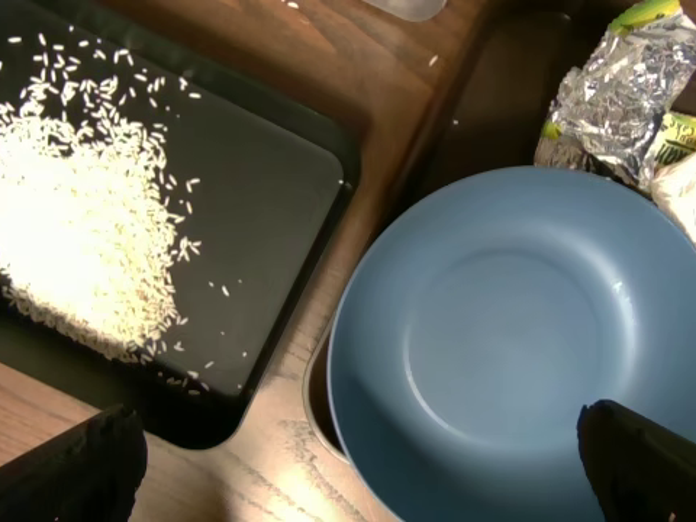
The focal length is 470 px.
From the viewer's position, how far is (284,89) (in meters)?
0.272

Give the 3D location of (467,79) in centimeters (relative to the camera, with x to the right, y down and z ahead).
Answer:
(6.9, -10.5, 26.9)

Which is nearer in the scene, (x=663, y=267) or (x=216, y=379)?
(x=663, y=267)

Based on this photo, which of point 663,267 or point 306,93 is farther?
point 306,93

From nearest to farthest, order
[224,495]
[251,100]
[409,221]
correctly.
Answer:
[409,221] < [251,100] < [224,495]

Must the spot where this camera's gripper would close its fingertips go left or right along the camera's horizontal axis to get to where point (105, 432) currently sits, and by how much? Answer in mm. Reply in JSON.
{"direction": "left", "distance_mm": 44}

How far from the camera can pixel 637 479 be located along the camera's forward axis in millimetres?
77

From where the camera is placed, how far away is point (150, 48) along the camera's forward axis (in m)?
0.267

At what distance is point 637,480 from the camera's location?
0.077m

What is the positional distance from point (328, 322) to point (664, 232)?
0.602 feet

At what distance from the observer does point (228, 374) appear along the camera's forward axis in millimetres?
282

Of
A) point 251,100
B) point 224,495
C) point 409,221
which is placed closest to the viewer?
point 409,221

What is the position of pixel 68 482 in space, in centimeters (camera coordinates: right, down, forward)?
(-4.3, 3.4, 7.3)

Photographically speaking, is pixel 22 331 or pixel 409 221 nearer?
pixel 409 221

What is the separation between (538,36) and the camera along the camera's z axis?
266 mm

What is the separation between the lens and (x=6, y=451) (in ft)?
0.956

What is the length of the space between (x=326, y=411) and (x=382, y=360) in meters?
0.046

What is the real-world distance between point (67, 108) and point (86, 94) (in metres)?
0.013

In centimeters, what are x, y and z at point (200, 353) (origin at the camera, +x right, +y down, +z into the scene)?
(-8.7, 5.5, 28.1)

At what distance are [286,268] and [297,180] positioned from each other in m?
0.052

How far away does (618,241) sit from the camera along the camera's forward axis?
0.813 ft

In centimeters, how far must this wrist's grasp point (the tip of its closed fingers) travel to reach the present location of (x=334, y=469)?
21.5

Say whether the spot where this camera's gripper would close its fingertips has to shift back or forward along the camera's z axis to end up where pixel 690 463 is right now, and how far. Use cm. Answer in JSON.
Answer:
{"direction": "back", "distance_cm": 2.9}

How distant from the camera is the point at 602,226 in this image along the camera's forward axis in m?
0.247

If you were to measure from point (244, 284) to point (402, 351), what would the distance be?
10.1cm

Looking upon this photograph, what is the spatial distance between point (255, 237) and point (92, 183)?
0.328ft

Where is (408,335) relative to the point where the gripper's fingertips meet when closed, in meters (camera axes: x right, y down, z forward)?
(0.034, 0.010, 0.180)
